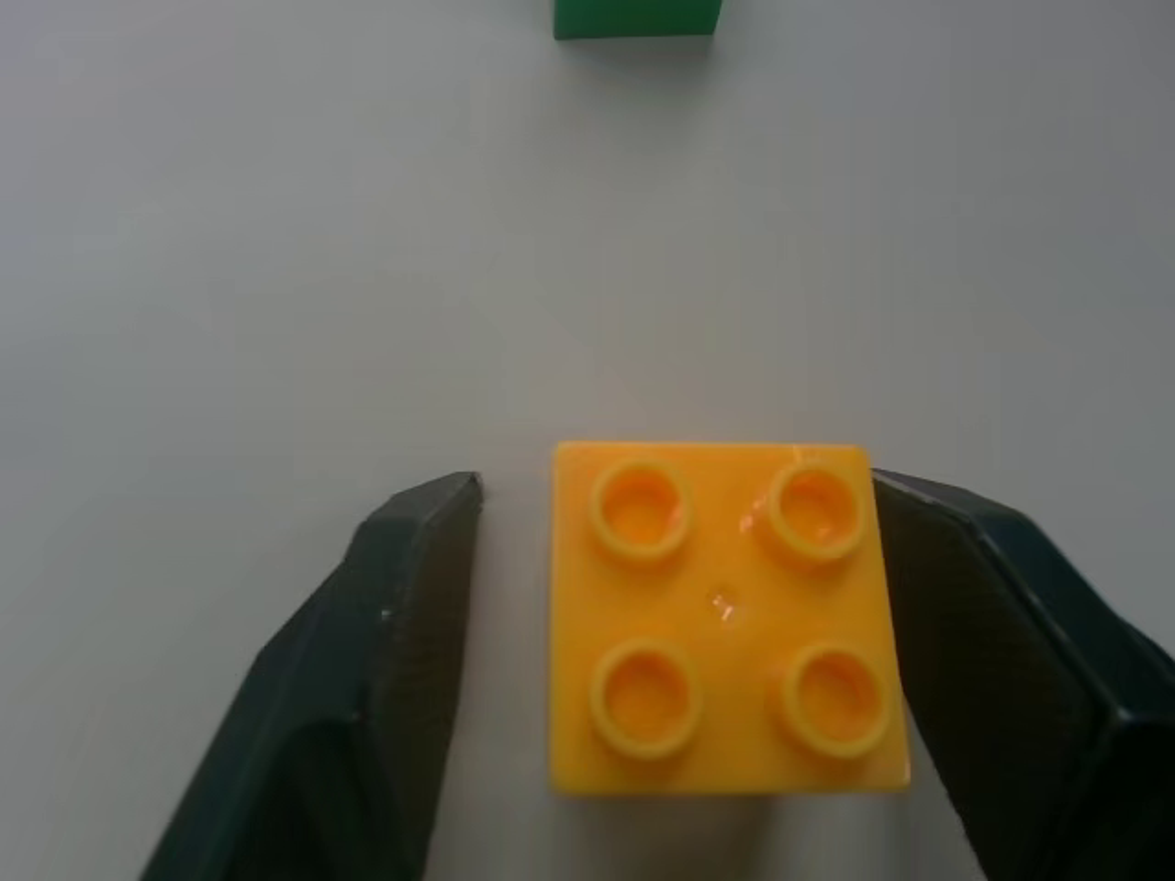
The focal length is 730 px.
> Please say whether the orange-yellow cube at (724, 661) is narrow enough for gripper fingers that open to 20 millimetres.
no
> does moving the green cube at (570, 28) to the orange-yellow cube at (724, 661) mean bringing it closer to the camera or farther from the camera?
closer
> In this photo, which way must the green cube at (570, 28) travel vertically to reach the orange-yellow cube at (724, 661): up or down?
down
